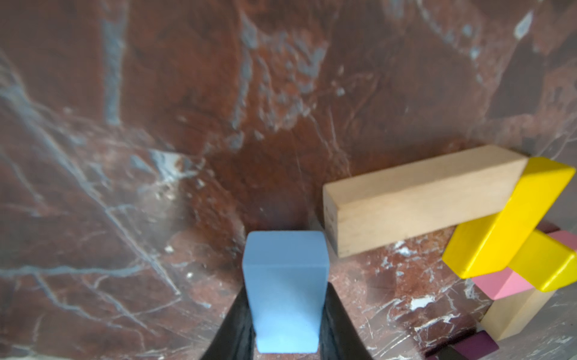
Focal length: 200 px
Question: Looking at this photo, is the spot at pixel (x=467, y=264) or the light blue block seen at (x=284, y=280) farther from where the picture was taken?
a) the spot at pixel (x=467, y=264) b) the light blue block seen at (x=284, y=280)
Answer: a

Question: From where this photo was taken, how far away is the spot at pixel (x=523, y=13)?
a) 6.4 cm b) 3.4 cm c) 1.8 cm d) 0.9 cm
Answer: a

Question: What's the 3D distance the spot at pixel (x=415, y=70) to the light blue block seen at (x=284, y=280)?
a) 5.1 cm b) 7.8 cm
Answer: b

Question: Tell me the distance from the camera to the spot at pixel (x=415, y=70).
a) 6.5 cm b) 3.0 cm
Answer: a

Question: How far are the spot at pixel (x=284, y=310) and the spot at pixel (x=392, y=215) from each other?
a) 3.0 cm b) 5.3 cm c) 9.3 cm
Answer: b

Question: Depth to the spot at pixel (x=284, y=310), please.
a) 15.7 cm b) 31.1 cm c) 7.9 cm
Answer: c

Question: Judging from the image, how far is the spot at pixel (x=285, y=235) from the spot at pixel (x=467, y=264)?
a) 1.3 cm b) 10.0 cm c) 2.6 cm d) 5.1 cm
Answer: b

